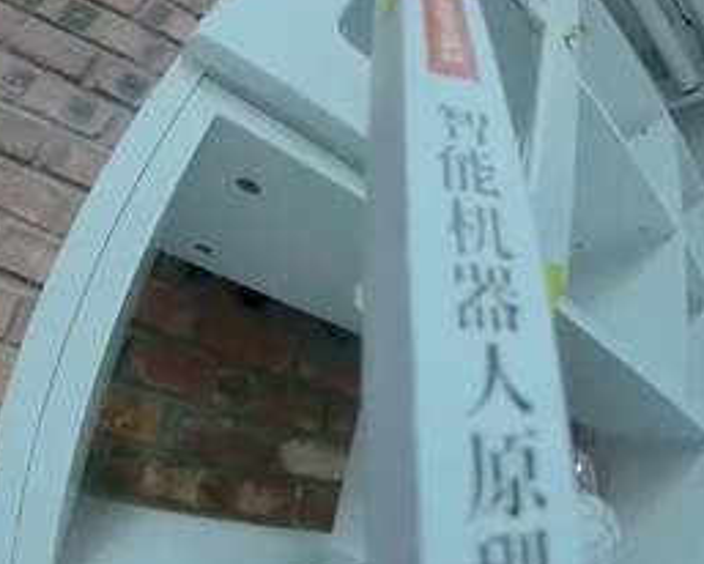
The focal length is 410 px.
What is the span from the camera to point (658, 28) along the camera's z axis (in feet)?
3.392

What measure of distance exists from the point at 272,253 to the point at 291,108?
0.143 m

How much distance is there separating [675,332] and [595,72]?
52.1 centimetres

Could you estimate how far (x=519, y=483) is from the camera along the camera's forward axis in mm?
54

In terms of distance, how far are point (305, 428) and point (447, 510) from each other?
478 millimetres

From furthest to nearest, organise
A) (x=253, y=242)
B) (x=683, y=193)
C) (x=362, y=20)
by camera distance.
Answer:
(x=683, y=193) → (x=253, y=242) → (x=362, y=20)

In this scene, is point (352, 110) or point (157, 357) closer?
point (352, 110)

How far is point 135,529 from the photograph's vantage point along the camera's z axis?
267mm

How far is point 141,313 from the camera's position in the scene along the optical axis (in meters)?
0.438

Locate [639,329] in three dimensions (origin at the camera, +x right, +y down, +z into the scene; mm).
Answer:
(480, 67, 588)

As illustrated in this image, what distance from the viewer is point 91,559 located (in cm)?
18.9

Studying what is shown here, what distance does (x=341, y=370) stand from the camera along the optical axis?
0.544 metres

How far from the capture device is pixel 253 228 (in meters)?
0.304

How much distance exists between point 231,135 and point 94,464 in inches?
14.27

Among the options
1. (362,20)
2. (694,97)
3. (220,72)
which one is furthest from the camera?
(694,97)

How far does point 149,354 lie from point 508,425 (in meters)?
0.449

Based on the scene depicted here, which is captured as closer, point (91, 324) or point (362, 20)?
point (91, 324)

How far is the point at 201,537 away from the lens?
291mm

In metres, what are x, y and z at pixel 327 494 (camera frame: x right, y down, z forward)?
(-0.039, 0.272, 0.492)

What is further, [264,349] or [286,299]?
[264,349]

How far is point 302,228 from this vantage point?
287 mm

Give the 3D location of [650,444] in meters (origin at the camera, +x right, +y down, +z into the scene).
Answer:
(0.652, 0.344, 0.711)

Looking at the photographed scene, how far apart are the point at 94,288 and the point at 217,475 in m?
0.350
